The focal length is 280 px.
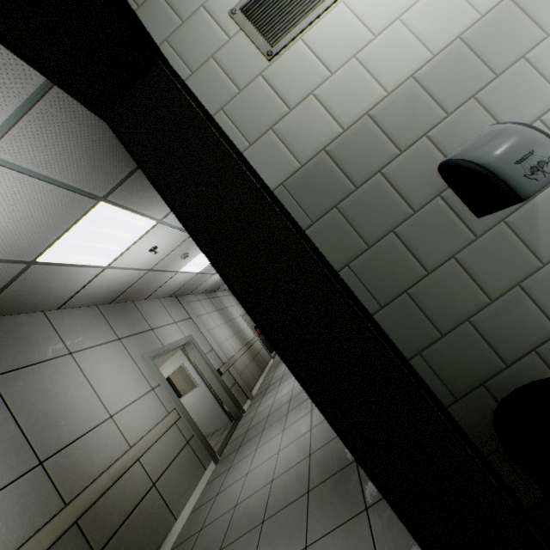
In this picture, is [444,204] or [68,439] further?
[68,439]

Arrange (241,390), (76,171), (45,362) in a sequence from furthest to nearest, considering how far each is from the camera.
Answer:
(241,390), (45,362), (76,171)

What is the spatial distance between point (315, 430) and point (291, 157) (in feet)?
10.1

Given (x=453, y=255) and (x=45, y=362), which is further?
(x=45, y=362)

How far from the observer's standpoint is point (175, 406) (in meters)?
4.63

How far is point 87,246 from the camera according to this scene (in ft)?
10.4

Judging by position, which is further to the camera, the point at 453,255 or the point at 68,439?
the point at 68,439

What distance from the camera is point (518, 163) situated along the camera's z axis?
0.98m

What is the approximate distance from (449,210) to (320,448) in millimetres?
2644

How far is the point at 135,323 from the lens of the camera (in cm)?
518

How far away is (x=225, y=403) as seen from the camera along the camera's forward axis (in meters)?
6.20

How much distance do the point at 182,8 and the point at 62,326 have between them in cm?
405

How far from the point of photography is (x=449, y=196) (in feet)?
3.99

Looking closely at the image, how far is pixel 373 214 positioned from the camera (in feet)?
4.15

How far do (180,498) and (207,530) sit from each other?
3.05 ft

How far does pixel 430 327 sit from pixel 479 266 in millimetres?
335

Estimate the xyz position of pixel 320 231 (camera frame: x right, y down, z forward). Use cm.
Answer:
(21, -20, 130)

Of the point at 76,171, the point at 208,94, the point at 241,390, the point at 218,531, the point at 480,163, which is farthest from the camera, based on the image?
the point at 241,390

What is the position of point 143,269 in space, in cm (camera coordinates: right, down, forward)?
(-222, -9, 466)

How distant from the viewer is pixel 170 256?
4883mm

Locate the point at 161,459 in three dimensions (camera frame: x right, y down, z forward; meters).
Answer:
(-1.56, 2.52, 3.76)

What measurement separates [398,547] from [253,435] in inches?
136

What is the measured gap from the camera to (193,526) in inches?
125
